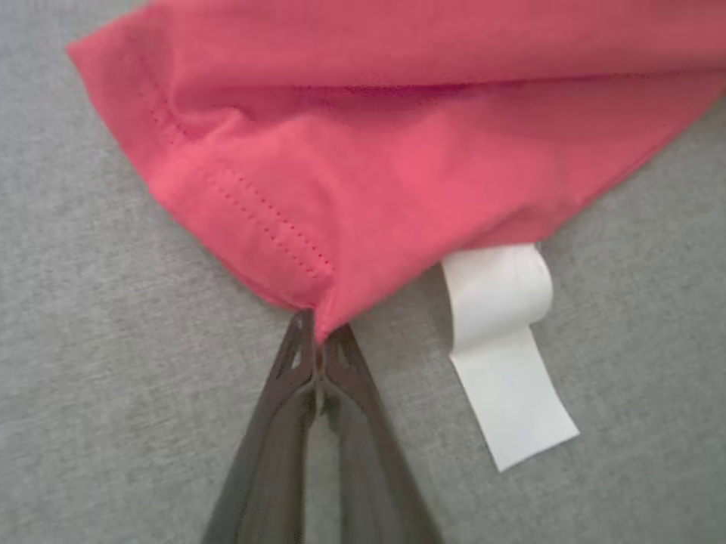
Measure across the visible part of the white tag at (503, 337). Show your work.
True span ≈ 5.9 cm
Endpoints: (488, 249), (525, 458)
Span in the image = sqrt((525 - 488)^2 + (458 - 249)^2) = 212 px
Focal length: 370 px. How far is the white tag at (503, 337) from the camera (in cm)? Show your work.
Depth = focal length * true span / span in the image = 370 * 5.9 / 212 = 10.3 cm
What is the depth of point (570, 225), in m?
0.115
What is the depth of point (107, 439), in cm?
9.4
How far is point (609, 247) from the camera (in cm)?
11.5
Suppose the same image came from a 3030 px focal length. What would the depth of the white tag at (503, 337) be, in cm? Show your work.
Depth = focal length * true span / span in the image = 3030 * 5.9 / 212 = 84.3 cm
